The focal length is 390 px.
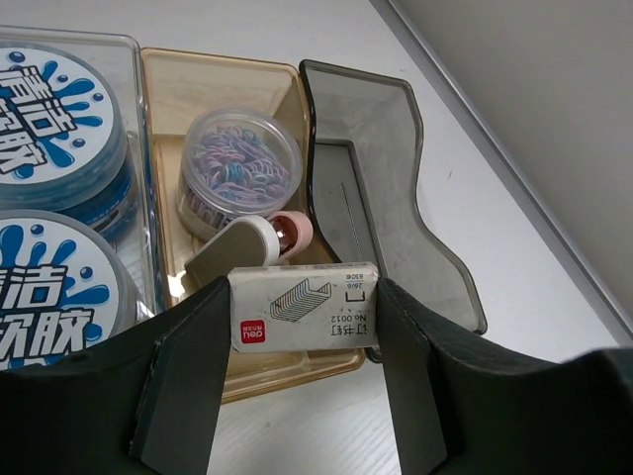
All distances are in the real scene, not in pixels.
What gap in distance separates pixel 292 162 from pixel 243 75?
5.3 centimetres

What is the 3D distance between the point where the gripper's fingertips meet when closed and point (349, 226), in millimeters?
123

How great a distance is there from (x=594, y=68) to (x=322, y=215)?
26.5cm

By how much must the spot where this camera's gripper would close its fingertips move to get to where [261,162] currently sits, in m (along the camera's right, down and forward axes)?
(-0.024, -0.057, 0.049)

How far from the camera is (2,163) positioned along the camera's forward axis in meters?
0.129

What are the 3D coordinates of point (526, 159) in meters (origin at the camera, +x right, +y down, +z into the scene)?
(0.214, -0.086, 0.396)

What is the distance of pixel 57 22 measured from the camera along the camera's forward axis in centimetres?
23.3

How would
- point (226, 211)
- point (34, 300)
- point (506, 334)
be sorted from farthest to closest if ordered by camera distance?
point (506, 334) → point (226, 211) → point (34, 300)

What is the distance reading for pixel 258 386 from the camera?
150mm

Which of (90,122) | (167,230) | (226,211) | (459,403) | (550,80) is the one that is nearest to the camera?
(459,403)

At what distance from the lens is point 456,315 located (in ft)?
0.698

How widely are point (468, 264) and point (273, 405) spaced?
0.604 feet

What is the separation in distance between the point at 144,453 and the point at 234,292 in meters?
0.069

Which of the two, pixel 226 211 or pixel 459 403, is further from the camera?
pixel 226 211

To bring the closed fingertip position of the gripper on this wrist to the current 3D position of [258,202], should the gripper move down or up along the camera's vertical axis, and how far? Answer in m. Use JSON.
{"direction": "up", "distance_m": 0.036}

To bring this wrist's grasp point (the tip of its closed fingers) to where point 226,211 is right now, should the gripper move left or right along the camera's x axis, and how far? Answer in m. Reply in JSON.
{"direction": "left", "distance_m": 0.038}

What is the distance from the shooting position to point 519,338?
0.301 metres

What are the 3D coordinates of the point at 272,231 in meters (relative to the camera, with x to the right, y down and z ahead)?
(-0.020, -0.005, 0.169)

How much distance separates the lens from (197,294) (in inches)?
4.84

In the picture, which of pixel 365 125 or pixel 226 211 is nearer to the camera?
pixel 226 211

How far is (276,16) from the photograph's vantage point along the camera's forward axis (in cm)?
30.7

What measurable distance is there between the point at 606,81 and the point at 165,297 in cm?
37.4

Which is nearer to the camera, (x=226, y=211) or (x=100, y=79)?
(x=100, y=79)

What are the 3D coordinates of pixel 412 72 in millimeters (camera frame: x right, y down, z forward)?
(85, -155, 351)

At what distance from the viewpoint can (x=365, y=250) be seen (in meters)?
0.266

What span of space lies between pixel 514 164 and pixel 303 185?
0.289 m

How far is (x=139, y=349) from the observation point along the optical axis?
79mm
